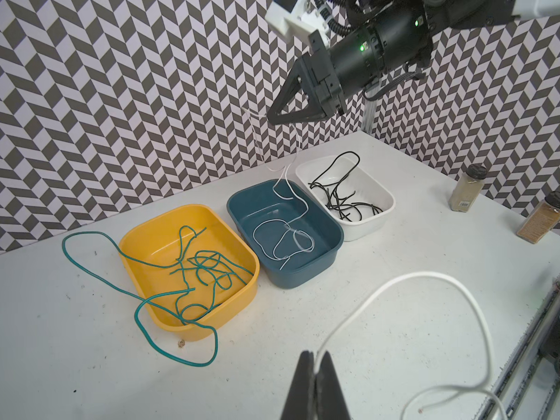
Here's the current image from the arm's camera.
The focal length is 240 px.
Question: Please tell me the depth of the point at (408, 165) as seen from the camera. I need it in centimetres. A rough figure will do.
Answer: Around 71 cm.

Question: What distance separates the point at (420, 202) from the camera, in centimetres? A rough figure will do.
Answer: Close to 58 cm.

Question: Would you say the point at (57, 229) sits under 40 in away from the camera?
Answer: yes

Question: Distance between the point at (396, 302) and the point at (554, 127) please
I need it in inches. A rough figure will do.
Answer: Around 21 in.

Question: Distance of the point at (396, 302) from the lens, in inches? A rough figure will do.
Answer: I'd estimate 15 in.

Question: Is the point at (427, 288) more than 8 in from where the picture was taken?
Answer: yes

